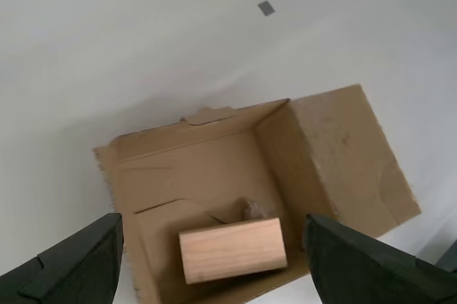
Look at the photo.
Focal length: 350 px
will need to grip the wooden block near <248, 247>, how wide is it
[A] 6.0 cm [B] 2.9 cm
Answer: A
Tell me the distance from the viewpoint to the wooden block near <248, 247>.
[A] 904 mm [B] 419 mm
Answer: B
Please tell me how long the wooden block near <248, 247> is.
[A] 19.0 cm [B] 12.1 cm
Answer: B
